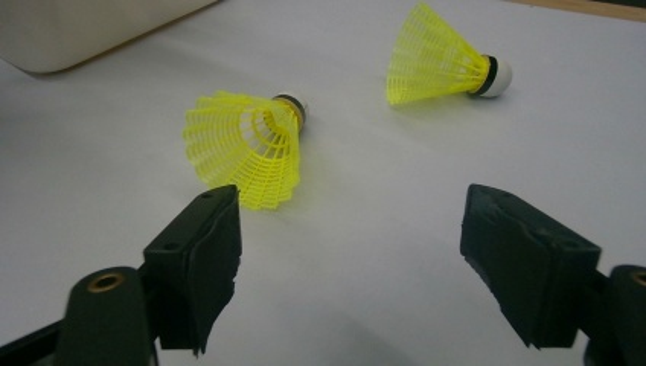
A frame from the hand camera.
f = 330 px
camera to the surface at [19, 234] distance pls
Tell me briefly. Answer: Around 0.177 metres.
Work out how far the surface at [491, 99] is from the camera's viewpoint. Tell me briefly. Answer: About 0.236 metres.
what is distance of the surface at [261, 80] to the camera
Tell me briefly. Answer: Close to 0.268 metres.
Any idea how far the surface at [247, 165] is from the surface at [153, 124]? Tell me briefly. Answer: About 0.094 metres.
